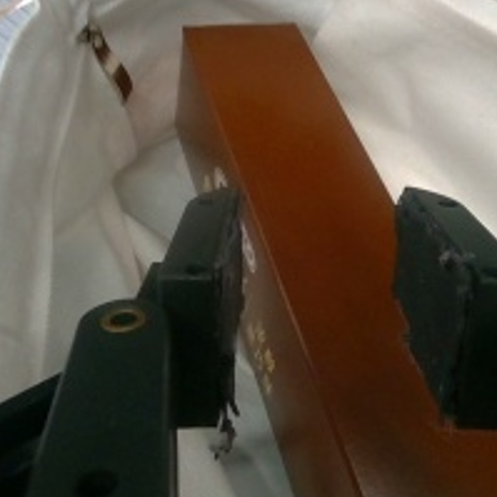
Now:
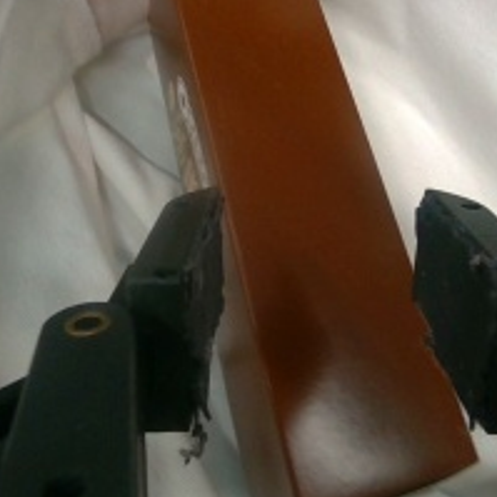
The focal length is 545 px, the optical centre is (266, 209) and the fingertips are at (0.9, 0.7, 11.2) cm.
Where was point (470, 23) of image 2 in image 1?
[469, 101]
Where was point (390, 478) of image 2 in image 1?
out of view
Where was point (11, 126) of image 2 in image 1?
[65, 225]
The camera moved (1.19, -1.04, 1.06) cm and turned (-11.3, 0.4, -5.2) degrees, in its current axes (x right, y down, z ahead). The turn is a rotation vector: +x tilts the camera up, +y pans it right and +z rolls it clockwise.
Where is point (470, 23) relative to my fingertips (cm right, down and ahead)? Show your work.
Match in image 1: (469, 101)
Lens distortion: small
Corrected for the turn = (469, 101) rotated by (11.3, -0.4, 5.2) degrees = (491, 4)
Disparity in x = 491 - 470 = 21 px
Pixels from centre = 491 - 266 = 225 px
Depth = (focal length * move right - pixels from centre * move ahead) / disparity = (545 * 1.19 - 225 * 1.06) / 21 = (648.55 - 238.5) / 21 = 410.05 / 21 = 19.5 cm
Right of the camera = (x - centre x) * depth / focal length = (470 - 266) * 19.5 / 545 = 7.3 cm
Down from the camera = (y - centre y) * depth / focal length = (23 - 209) * 19.5 / 545 = -6.7 cm
Offset = (right, down, depth) - fingertips = (7.3, -6.7, 19.5) - (0.9, 0.7, 11.2) = (6.4, -7.4, 8.3) cm
Between the fingers? no
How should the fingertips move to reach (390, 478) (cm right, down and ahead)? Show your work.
Match in image 1: out of view, so can't triangulate
Depth ~ 12.3 cm
Right of the camera = (x - centre x) * depth / focal length = (390 - 266) * 12.3 / 545 = 2.8 cm
Down from the camera = (y - centre y) * depth / focal length = (478 - 209) * 12.3 / 545 = 6.1 cm
Offset = (right, down, depth) - fingertips = (2.8, 6.1, 12.3) - (0.9, 0.7, 11.2) = (1.9, 5.4, 1.1) cm
Between the fingers? no
